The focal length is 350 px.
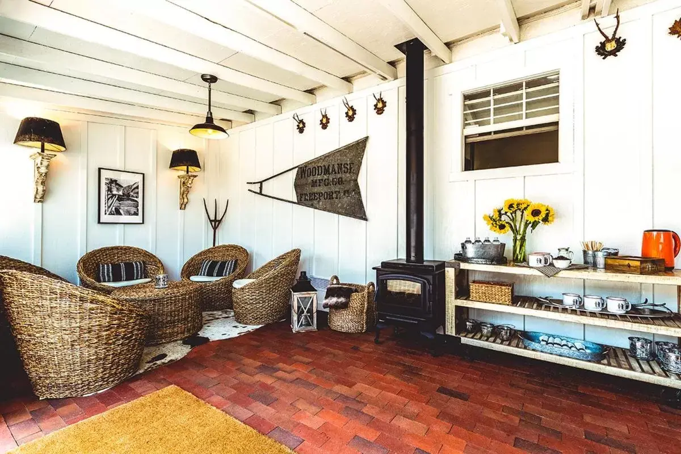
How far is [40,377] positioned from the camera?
2.40 metres

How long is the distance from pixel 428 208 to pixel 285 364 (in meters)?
2.13

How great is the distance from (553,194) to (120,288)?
4596 millimetres

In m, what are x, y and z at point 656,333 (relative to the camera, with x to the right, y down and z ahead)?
(2.15, 0.72, 2.34)

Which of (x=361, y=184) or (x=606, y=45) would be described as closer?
(x=606, y=45)

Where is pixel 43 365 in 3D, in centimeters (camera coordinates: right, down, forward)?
(-206, 96, 239)

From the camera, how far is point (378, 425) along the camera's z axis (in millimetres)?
2064

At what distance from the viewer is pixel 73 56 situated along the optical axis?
11.6 feet

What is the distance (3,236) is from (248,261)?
300 centimetres

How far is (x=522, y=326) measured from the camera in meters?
3.23

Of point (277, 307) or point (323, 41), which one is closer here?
point (323, 41)

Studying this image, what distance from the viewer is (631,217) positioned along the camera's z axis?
9.03 ft

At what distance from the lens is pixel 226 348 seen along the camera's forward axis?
3342mm

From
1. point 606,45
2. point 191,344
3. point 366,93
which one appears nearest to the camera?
point 606,45

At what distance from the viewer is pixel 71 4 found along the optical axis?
2658mm

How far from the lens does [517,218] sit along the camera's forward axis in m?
3.26

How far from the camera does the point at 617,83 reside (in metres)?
2.81

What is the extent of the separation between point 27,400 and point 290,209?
11.0 ft

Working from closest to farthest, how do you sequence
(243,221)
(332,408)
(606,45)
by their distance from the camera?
(332,408) < (606,45) < (243,221)

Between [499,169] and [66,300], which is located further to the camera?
[499,169]

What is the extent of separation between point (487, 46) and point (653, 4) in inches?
47.6

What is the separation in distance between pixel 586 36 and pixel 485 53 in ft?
2.64

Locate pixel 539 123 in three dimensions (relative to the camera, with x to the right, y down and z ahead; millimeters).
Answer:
(1833, -952, 3170)
